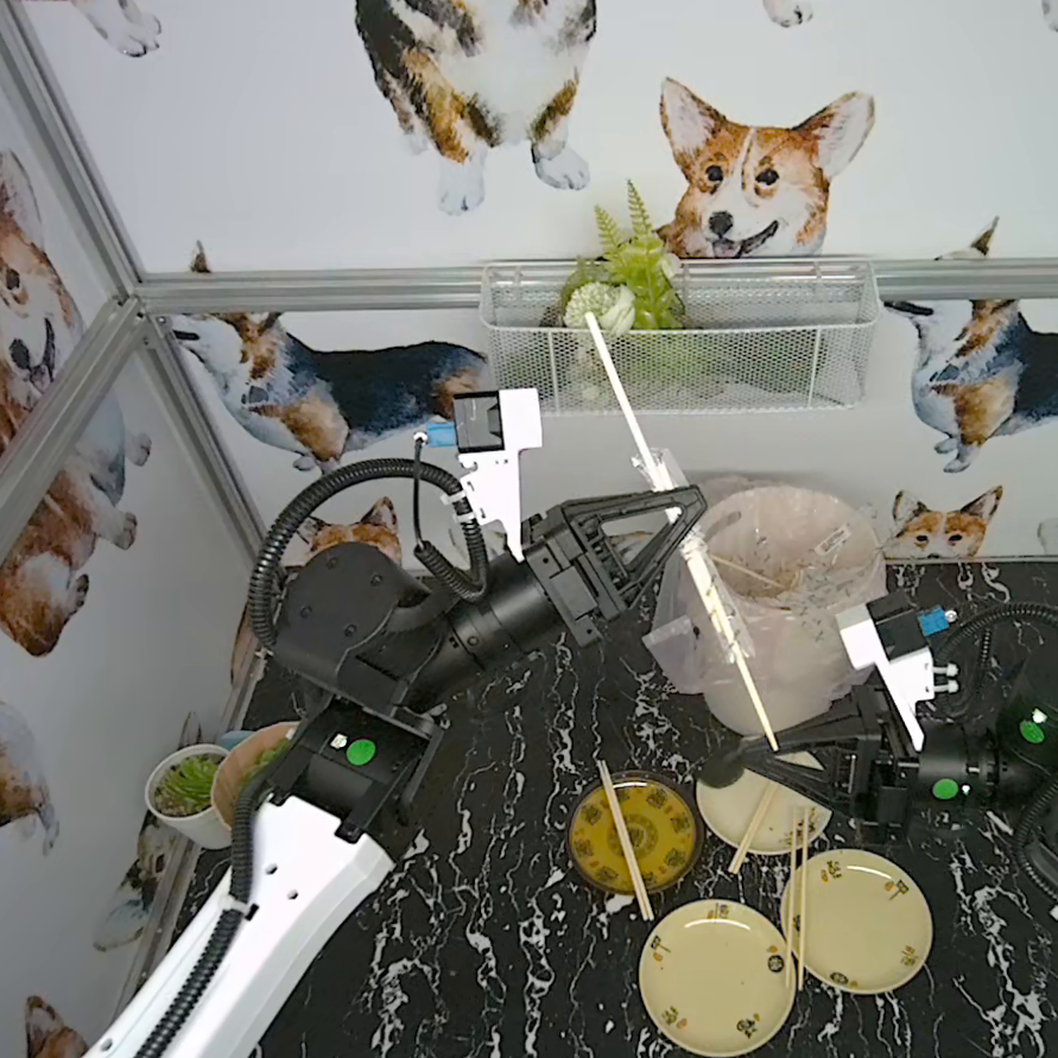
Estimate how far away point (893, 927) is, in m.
0.907
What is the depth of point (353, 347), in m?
1.022
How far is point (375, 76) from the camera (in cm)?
81.4
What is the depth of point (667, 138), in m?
0.865
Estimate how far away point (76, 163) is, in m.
0.831
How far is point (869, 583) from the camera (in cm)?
88.9
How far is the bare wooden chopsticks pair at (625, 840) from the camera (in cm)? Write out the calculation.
Opposite edges: (599, 757), (651, 922)
Real size ≈ 19.6 cm
Apparent size = √((651 − 599)² + (922 − 757)²) = 173 px
Focal length ≈ 890 px
Depth = focal length × real size ÷ apparent size = 890 × 19.6 ÷ 173 = 100.8 cm
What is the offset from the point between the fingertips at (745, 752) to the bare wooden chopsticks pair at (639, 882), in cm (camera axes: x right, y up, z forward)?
-7.7, -17.6, 33.7
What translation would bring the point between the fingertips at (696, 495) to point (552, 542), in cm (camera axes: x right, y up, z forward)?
-7.7, -3.2, -4.9
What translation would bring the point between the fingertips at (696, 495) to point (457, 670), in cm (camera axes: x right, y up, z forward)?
-13.4, -10.0, -1.4
